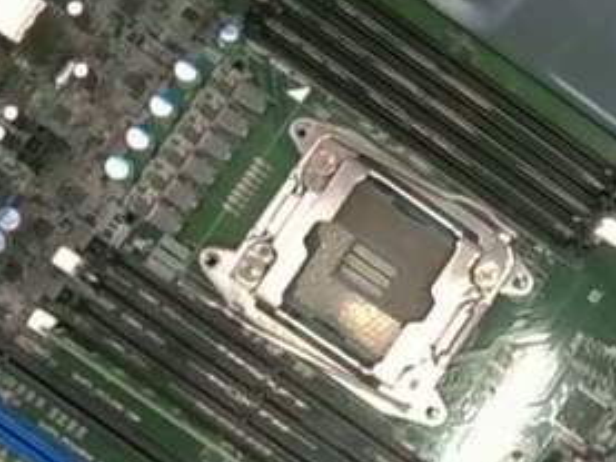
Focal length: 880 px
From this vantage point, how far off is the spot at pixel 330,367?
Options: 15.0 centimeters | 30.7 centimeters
30.7 centimeters

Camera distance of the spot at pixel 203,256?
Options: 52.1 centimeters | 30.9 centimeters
30.9 centimeters

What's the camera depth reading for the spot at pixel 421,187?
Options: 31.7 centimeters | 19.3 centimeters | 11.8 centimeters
31.7 centimeters

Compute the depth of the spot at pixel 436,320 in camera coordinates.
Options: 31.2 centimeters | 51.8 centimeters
31.2 centimeters

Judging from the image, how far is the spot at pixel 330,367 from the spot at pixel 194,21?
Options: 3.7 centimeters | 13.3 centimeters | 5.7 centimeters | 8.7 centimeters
13.3 centimeters

